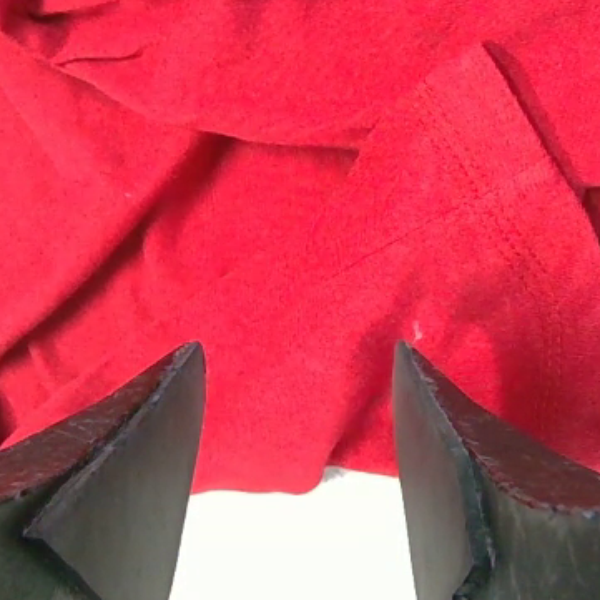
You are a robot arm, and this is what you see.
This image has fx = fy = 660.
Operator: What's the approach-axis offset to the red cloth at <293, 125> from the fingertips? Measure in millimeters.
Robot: roughly 83 mm
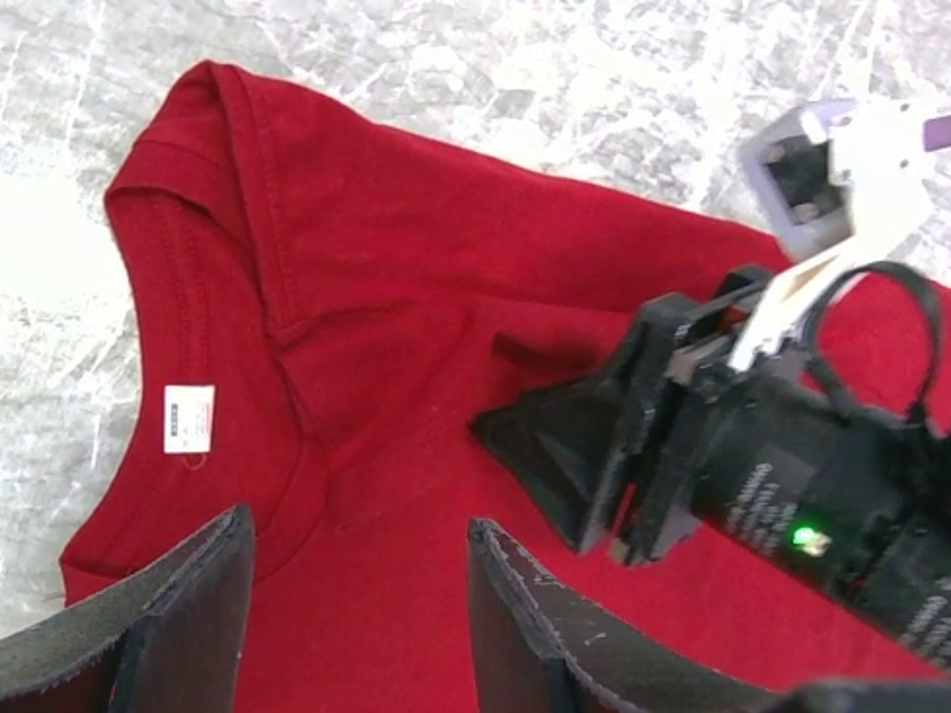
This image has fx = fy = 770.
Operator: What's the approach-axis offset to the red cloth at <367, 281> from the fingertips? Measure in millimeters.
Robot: roughly 173 mm
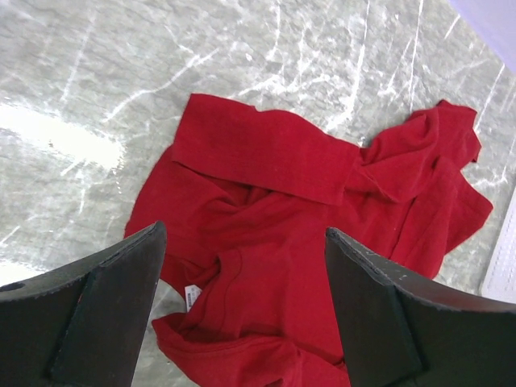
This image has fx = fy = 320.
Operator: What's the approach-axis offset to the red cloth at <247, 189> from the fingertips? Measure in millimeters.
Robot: roughly 125 mm
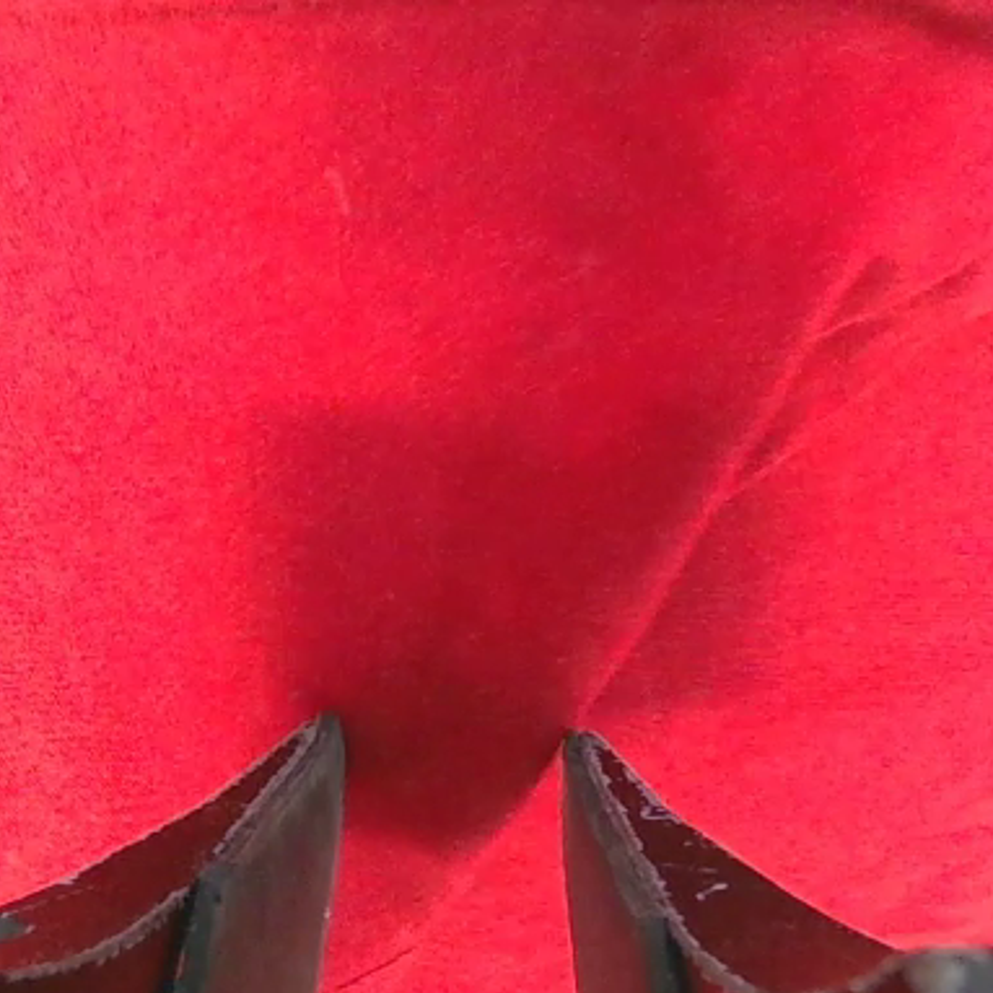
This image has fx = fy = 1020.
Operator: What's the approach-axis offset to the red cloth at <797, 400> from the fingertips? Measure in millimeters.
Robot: roughly 37 mm
